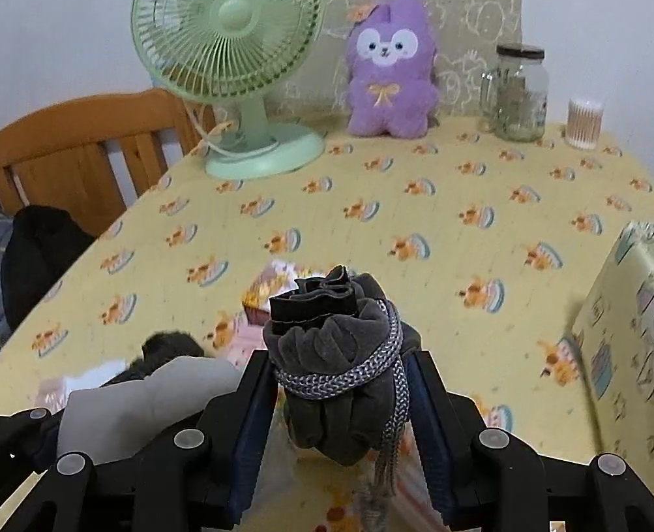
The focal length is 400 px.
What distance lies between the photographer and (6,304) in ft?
2.077

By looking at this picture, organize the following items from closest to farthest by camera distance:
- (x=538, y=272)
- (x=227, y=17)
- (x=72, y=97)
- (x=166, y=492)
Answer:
(x=166, y=492), (x=538, y=272), (x=227, y=17), (x=72, y=97)

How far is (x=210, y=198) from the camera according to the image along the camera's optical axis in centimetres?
47.3

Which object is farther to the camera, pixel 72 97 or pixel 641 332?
pixel 72 97

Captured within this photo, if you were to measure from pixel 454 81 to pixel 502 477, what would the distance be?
0.664 meters

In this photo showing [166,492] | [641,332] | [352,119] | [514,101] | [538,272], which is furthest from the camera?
[352,119]

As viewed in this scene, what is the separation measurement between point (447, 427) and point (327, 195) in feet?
1.249

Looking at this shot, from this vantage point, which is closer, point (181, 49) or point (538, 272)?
point (538, 272)

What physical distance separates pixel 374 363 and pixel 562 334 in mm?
211

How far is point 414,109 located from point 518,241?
0.289 m

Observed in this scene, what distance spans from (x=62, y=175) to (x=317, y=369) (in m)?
1.027

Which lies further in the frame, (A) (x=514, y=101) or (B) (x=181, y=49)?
(A) (x=514, y=101)

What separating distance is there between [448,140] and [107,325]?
19.51 inches

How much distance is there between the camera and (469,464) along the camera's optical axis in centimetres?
7.1

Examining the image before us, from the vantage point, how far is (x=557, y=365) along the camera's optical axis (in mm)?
225

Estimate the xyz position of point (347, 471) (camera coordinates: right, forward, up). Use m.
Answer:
(0.010, 0.194, -0.109)

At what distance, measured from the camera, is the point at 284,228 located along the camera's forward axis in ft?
1.299

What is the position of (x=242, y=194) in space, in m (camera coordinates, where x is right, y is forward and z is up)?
(-0.101, 0.471, 0.086)

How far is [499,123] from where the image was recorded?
53.1 centimetres

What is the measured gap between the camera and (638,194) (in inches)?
14.90

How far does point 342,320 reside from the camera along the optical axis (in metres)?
0.102

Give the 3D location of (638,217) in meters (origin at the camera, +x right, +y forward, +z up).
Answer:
(0.343, 0.344, 0.053)

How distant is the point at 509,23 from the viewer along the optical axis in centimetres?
51.5
